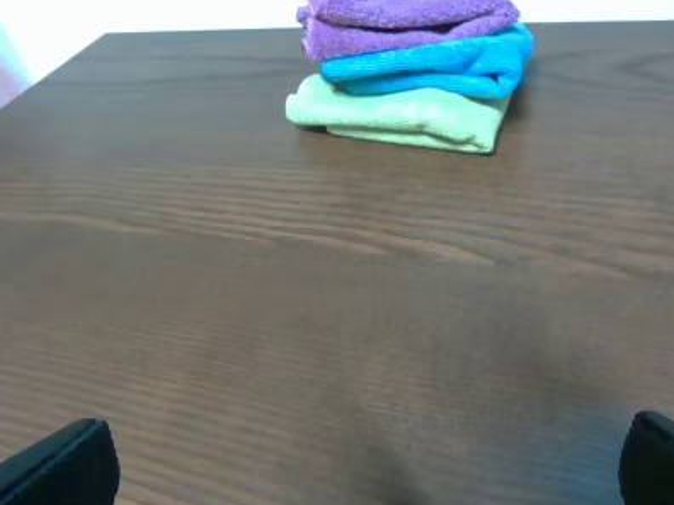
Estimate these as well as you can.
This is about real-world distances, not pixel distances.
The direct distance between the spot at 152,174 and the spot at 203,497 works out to 271 millimeters.
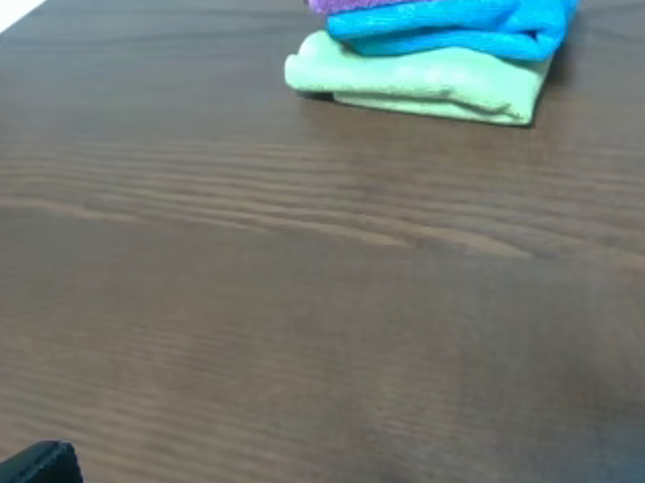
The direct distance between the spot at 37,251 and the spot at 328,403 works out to 203 millimeters.
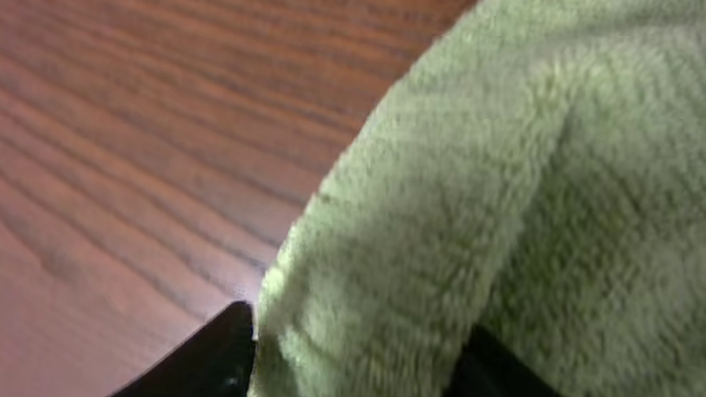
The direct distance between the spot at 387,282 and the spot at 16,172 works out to 167 millimeters.
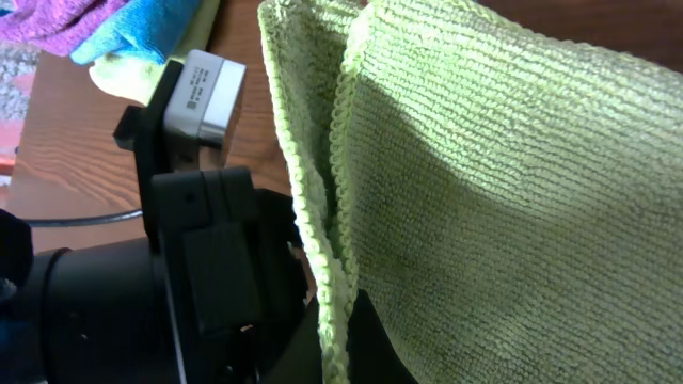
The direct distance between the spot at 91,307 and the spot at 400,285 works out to 106 millimeters.
